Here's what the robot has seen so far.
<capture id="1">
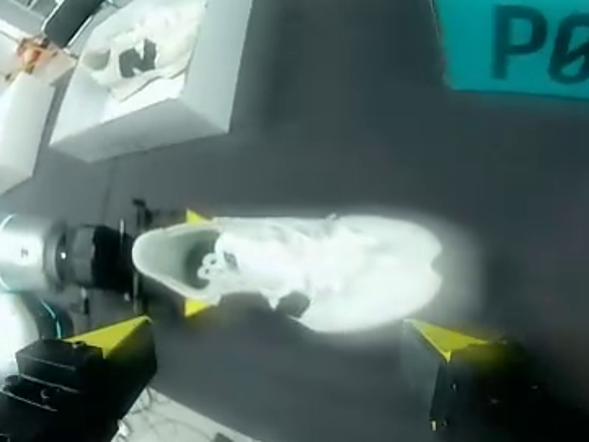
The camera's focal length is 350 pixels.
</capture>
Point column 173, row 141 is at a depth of 0.483 meters.
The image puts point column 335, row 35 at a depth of 0.406 meters.
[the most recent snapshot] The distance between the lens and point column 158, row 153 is 0.509 meters.
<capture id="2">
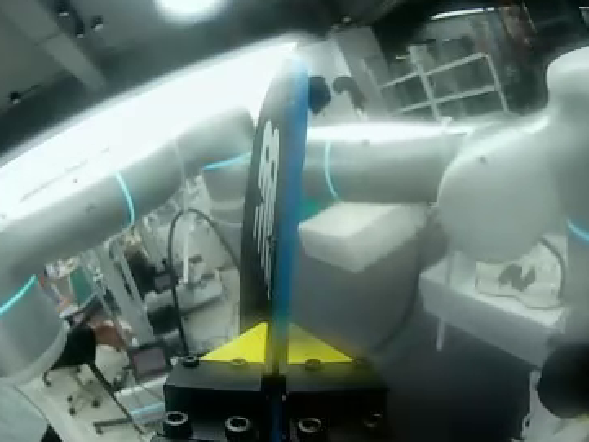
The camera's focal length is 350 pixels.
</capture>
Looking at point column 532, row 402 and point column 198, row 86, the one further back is point column 198, row 86.
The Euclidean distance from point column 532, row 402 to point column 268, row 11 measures 5.092 meters.
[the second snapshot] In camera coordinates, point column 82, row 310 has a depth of 1.825 meters.
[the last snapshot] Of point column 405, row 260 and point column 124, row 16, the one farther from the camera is point column 124, row 16.
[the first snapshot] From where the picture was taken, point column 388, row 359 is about 0.307 meters away.
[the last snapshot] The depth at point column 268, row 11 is 4.247 meters.
